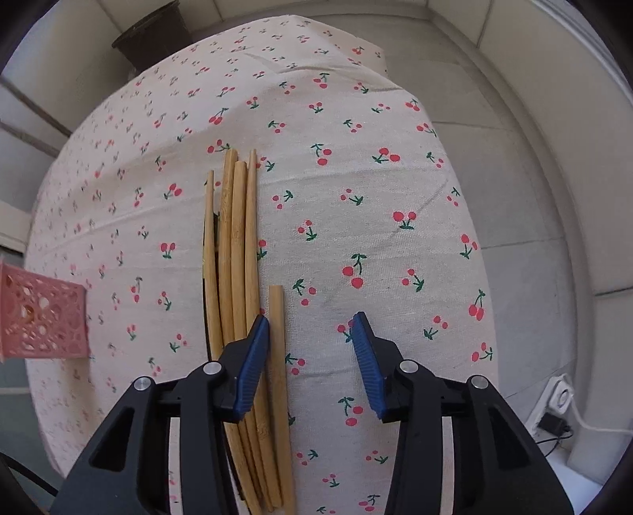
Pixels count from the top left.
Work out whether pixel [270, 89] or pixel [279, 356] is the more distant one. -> pixel [270, 89]
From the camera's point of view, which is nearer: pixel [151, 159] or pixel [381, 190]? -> pixel [381, 190]
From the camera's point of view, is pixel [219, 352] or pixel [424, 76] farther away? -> pixel [424, 76]
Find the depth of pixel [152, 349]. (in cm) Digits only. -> 13.0
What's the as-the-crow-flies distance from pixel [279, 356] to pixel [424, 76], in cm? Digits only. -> 72.0
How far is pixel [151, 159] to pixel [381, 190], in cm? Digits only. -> 17.9
